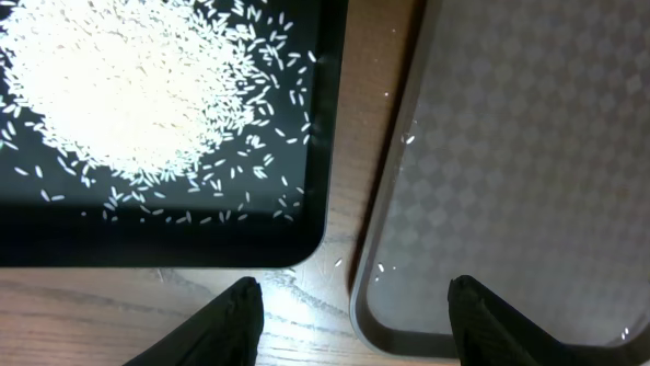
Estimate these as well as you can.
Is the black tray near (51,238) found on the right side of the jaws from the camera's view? No.
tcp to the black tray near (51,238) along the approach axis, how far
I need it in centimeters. 9.1 centimeters.
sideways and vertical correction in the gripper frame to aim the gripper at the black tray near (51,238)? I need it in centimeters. Left: 17.1 centimeters and down: 5.1 centimeters.
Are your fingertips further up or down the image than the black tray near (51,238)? Down.
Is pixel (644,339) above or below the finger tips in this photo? Below.
